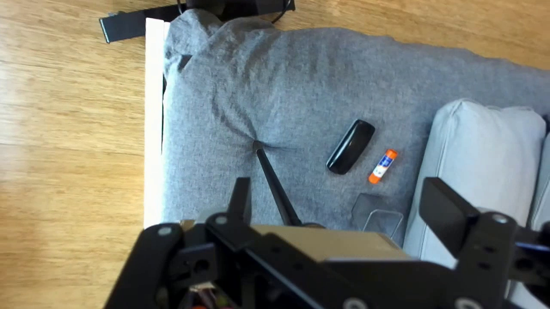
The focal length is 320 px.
Query: Estimate depth: point (7,93). Give it in cm. No need to be exact. Reply in plain English.
Result: Estimated at 107 centimetres.
Query: How much distance separates the camera from point (503,241), in cm? No need to be exact. Reply in plain English.
Result: About 10 centimetres.
Query: What's the z-distance of point (207,18) from the camera, in cm? No need to be exact. Reply in plain English.
Result: Its depth is about 82 centimetres.
Query: I'd like to know the distance between point (241,145) and point (207,18). Give it in cm. No need to be exact. Reply in plain English.
Result: Around 34 centimetres.
Query: Does point (11,98) or point (347,212) sit farther from the camera? Reply in plain English.
Result: It would be point (11,98).
